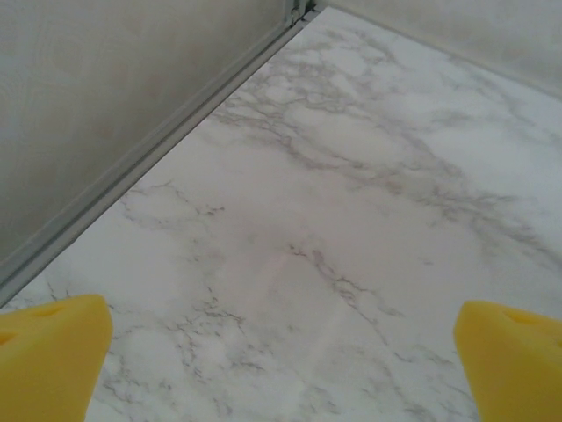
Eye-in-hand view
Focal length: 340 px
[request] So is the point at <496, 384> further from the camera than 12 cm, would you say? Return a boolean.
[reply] False
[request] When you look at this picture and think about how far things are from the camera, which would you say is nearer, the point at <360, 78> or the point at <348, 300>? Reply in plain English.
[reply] The nearer to the camera, of the point at <360, 78> and the point at <348, 300>, is the point at <348, 300>.
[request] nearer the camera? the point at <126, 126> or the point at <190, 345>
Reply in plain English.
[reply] The nearer to the camera, of the point at <126, 126> and the point at <190, 345>, is the point at <190, 345>.
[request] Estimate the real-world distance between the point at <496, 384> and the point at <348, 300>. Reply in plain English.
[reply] The estimated distance from the point at <348, 300> to the point at <496, 384> is 17.8 cm.
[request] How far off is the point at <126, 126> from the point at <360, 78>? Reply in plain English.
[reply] The vector from the point at <360, 78> to the point at <126, 126> has a length of 25.5 cm.
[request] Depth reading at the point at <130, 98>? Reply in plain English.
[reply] Along the camera's viewing axis, the point at <130, 98> is 32.6 cm out.
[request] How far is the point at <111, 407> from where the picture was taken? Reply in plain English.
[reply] The estimated depth of the point at <111, 407> from the camera is 21.0 cm.
